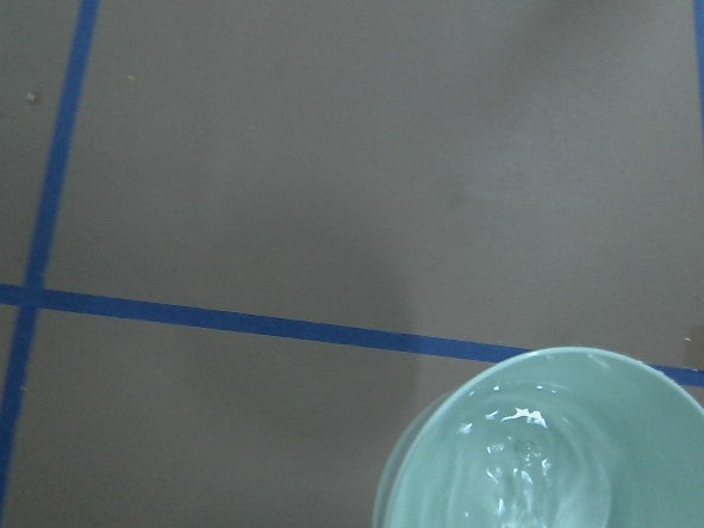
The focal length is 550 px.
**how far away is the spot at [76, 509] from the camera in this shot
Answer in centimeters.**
26.7

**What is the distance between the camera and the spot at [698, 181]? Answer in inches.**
14.3

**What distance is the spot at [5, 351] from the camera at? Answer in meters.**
0.275

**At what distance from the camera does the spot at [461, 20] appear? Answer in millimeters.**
357

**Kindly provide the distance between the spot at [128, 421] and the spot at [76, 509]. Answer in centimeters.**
4.7

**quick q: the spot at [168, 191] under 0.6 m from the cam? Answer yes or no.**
Yes

